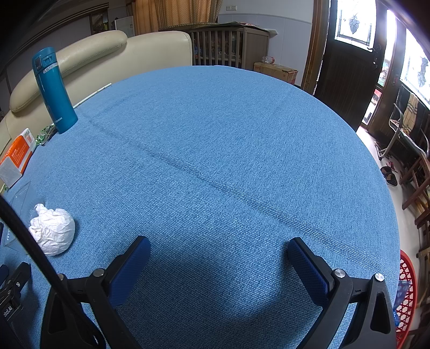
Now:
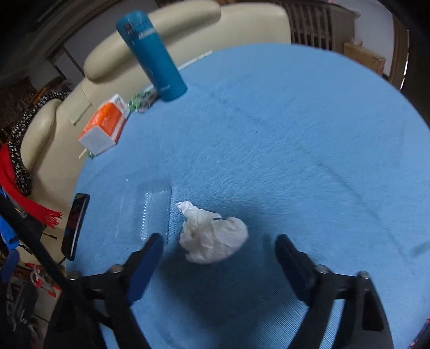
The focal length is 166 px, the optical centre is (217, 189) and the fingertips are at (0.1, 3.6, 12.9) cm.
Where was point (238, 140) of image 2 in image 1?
[93, 153]
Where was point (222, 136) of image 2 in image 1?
[84, 153]
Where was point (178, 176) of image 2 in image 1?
[50, 192]
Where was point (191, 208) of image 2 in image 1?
[42, 208]
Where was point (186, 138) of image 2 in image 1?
[62, 161]
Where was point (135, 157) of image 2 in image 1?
[30, 184]
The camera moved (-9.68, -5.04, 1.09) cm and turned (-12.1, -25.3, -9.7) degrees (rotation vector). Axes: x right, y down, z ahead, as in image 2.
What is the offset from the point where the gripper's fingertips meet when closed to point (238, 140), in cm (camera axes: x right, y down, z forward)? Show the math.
In image 1: (93, 153)
Lens distortion: too large to triangulate
Estimated depth: about 20.5 cm
Right of the camera: about 2.6 cm
Down from the camera: about -6.3 cm
From the fingertips = (right, down, depth) - fingertips = (2.6, -6.3, 20.5) - (0.1, 3.6, 12.9) = (2.5, -9.9, 7.6) cm
Between the fingers? no
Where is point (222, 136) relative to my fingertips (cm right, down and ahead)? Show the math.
In image 1: (84, 153)
Lens distortion: too large to triangulate
Estimated depth: about 21.6 cm
Right of the camera: about 0.6 cm
Down from the camera: about -7.2 cm
From the fingertips = (right, down, depth) - fingertips = (0.6, -7.2, 21.6) - (0.1, 3.6, 12.9) = (0.5, -10.8, 8.7) cm
Between the fingers? no
